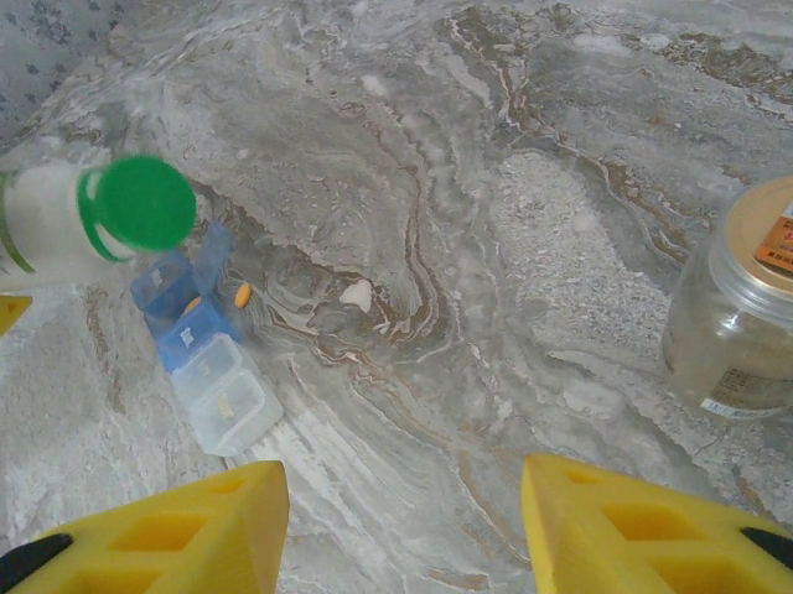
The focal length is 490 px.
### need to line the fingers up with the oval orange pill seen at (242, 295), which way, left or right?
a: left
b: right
a

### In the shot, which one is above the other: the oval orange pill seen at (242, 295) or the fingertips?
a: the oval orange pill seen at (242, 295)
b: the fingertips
a

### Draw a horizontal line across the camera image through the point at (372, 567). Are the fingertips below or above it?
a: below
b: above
b

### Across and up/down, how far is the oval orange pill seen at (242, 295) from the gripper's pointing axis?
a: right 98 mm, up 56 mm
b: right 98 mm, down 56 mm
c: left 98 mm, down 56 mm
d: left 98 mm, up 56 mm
c

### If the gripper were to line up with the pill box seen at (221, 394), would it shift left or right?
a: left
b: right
a

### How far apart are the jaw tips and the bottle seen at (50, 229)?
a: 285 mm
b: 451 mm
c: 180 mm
c

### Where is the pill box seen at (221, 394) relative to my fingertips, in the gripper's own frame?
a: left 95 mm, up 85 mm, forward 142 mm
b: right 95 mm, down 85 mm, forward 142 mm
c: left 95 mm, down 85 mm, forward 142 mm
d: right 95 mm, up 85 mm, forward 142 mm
c

